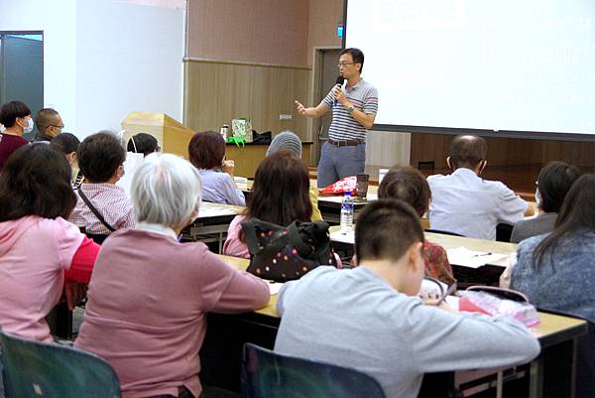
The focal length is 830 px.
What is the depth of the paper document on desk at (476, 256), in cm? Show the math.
Edges: (446, 251), (500, 261)
Actual size ≈ 24.0 cm
Size in pixels = sqrt((500 - 446)^2 + (261 - 251)^2) = 55 px
Depth = focal length * actual size / size in pixels = 830 * 24.0 / 55 = 362.2 cm
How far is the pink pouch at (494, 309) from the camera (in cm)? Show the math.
Edges: (458, 294), (538, 315)
Actual size ≈ 23.7 cm
Size in pixels = sqrt((538 - 458)^2 + (315 - 294)^2) = 83 px
Depth = focal length * actual size / size in pixels = 830 * 23.7 / 83 = 237.0 cm
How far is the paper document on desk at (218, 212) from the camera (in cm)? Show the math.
Edges: (198, 212), (239, 210)
Actual size ≈ 24.2 cm
Size in pixels = sqrt((239 - 198)^2 + (212 - 210)^2) = 41 px
Depth = focal length * actual size / size in pixels = 830 * 24.2 / 41 = 489.9 cm
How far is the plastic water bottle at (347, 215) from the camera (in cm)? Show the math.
Edges: (348, 190), (346, 235)
Actual size ≈ 25.1 cm
Size in pixels = sqrt((348 - 346)^2 + (235 - 190)^2) = 45 px
Depth = focal length * actual size / size in pixels = 830 * 25.1 / 45 = 463.0 cm
